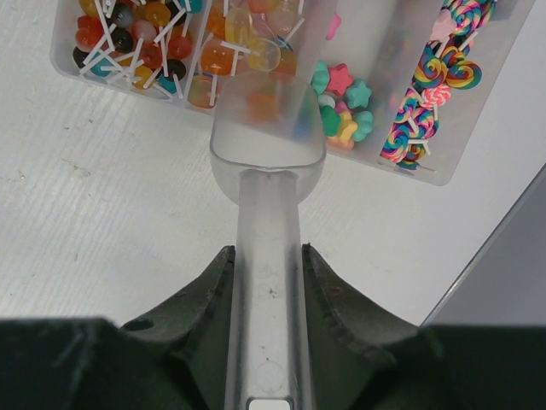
Q1. Estimate the depth separation of the spot at (148, 281) relative to the spot at (42, 96). Measure in meters. Just the number.
A1. 0.071

Q2. Which is nearest the camera out of the spot at (339, 91) and the spot at (183, 75)?
A2. spot at (183, 75)

Q3. In this image, which is closer: the spot at (327, 370) or the spot at (239, 292)?
A3. spot at (327, 370)

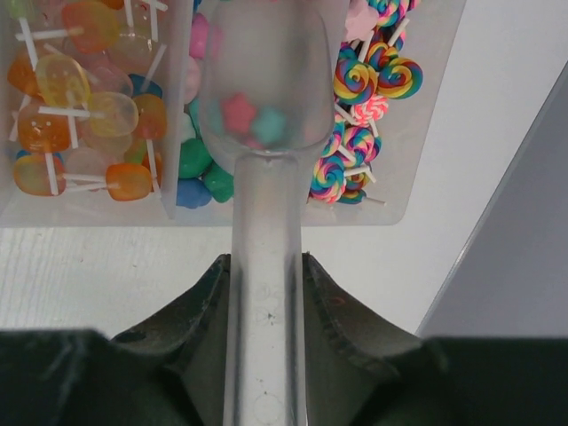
Q4. Estimate the depth separation of the spot at (374, 204) relative to the spot at (148, 148). Measure in meters. Just the number.
A4. 0.062

Q5. Which is nearest the camera out of the spot at (90, 88) and the spot at (251, 131)?
A5. spot at (251, 131)

Q6. In this image, which is closer: the spot at (520, 238) or the spot at (21, 106)?
A6. spot at (21, 106)

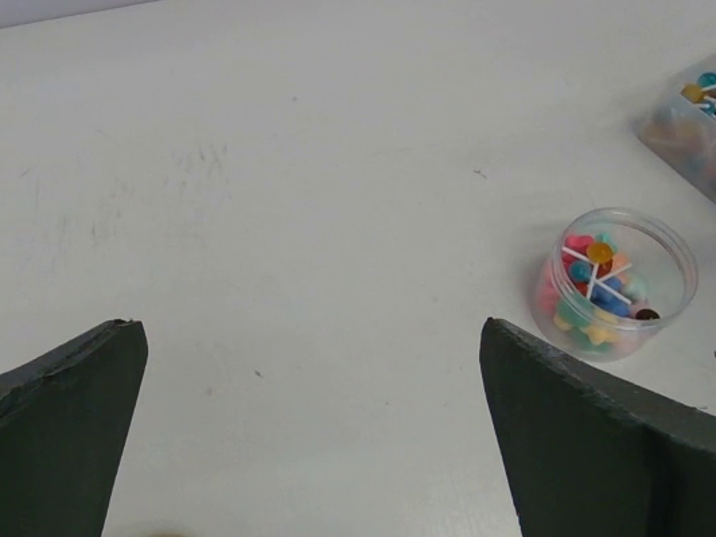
Q7. Estimate the depth separation of the spot at (182, 55) relative to the spot at (634, 358). Measure in meters. Just the number.
A7. 0.163

Q8. Which is nearest the camera out of the spot at (51, 517) and the spot at (498, 330)?
A8. spot at (51, 517)

Q9. In this image, which is closer: the spot at (213, 346) or the spot at (460, 129)?
A9. spot at (213, 346)

